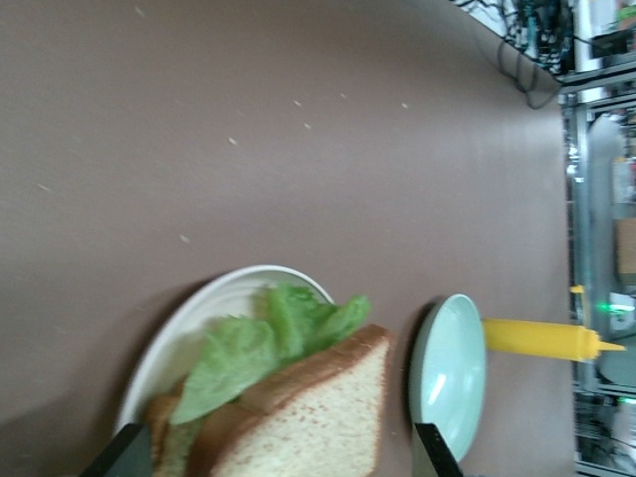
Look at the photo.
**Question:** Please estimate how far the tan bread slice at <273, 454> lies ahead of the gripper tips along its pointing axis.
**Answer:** Close to 0.047 metres.

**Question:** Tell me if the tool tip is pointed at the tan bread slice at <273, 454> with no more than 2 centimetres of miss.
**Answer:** Nope.

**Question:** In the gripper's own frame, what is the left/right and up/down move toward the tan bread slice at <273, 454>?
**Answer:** Shift 0.008 metres to the left and 0.034 metres down.

